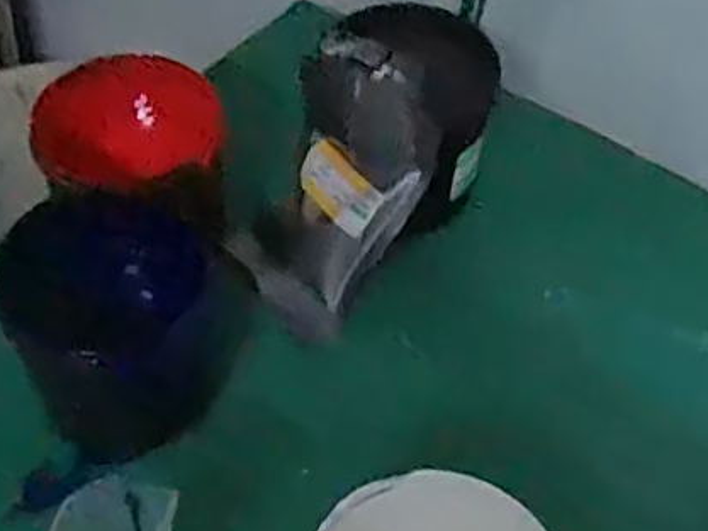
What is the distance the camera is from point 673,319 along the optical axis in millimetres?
652

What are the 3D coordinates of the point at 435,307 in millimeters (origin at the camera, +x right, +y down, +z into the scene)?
(55, 29, 648)

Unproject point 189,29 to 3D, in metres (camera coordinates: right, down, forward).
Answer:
(-0.264, -0.378, 1.521)

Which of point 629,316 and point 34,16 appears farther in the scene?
point 34,16

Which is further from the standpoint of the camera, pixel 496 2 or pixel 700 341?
pixel 496 2

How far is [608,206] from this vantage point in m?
0.66

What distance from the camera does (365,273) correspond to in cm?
64.9

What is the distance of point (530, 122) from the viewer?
26.14 inches

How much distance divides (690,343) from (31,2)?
43.49 inches

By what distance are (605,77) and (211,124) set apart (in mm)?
362

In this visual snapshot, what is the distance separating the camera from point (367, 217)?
25.42 inches

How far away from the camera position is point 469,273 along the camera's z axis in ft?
2.14

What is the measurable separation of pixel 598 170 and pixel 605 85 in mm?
205

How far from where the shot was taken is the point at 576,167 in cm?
65.8

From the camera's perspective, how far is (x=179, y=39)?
1.54m

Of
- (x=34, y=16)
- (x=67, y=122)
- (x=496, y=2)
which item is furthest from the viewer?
(x=34, y=16)

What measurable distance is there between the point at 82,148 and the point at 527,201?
29.8 centimetres

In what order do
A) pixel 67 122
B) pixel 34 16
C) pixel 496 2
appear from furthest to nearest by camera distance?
pixel 34 16
pixel 496 2
pixel 67 122

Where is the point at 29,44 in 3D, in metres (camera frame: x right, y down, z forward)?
(-0.485, -0.331, 1.412)

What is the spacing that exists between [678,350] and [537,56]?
32.0cm

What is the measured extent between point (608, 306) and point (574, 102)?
0.27 metres

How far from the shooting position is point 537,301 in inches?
25.57
